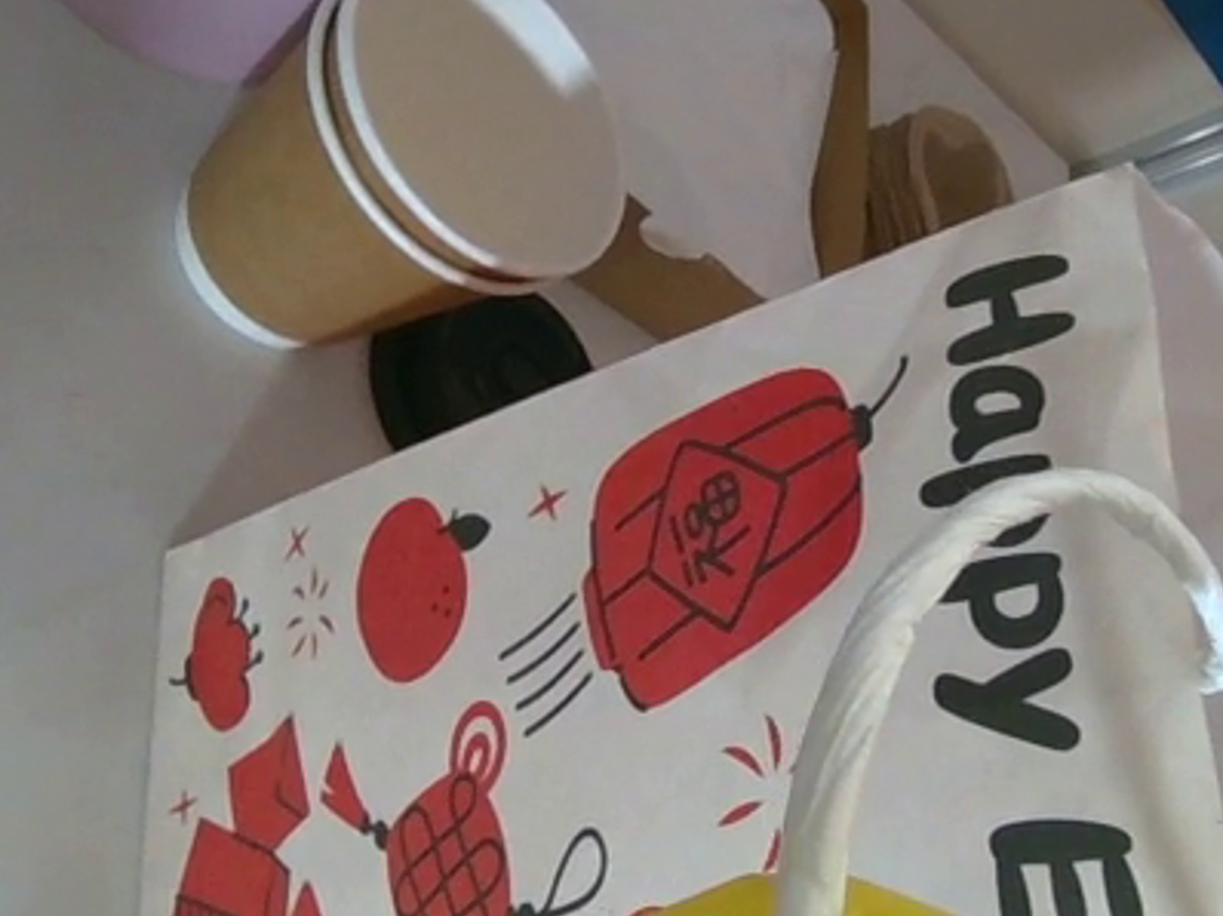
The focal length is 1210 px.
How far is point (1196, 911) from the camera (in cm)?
12.9
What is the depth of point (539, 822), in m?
0.187
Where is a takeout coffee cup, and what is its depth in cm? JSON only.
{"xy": [422, 167], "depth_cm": 27.7}
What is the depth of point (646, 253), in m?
0.439
